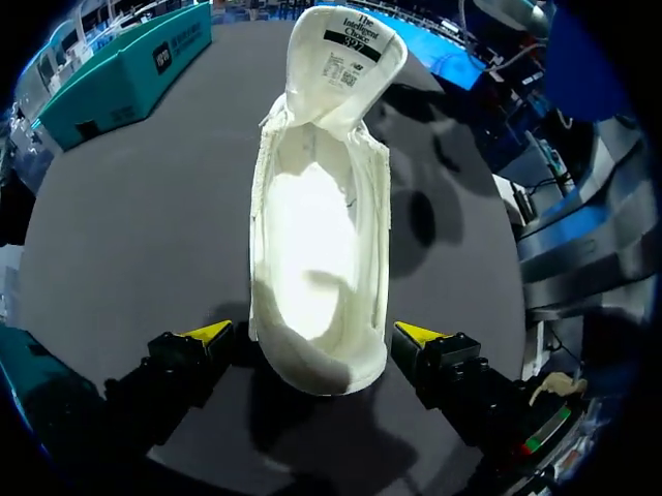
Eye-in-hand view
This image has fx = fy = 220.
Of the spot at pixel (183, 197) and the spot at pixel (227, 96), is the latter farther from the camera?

yes

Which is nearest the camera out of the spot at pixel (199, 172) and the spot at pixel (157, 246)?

the spot at pixel (157, 246)

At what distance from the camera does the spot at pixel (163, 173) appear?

19.9 centimeters

